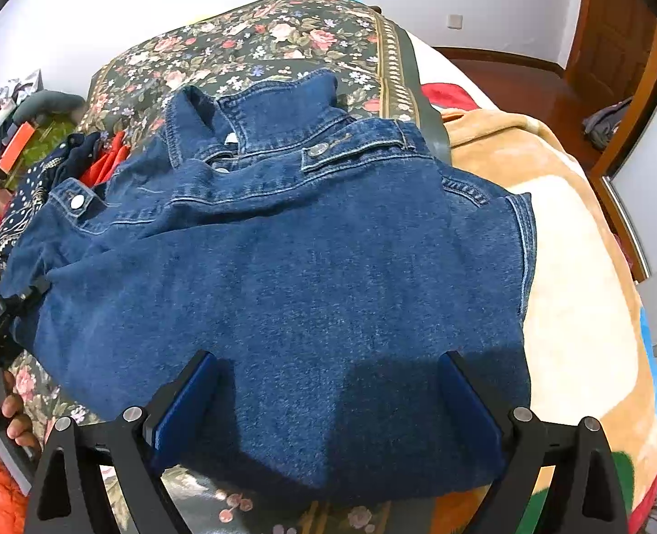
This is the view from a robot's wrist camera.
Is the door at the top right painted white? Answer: No, that door is brown wood.
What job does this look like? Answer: Folding clothes on a bed
i need the depth for the blue denim jacket near <297, 270>
I need it in inches. Answer: about 5.6 inches
What's the depth of pixel <418, 359> in this frame in inches? Answer: about 4.5 inches
Figure out the depth difference between pixel <525, 182> and the closer pixel <332, 434>
I need it in inches. Answer: about 3.2 inches
Looking at this photo, is pixel <354, 238> or pixel <342, 514> farther from where the picture was taken? Answer: pixel <354, 238>
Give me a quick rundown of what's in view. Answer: A blue denim garment is laid out on a bed covered with floral fabric and a multicolored blanket, with black gripper jaws at the bottom of the frame. Other clothes and fabrics are piled on the left, with some fingers visible at the left edge. In the back there's a white wall, a dark reddish floor and a brown wooden door.
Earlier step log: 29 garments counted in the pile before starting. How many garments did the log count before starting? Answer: The log counted 29 garments.
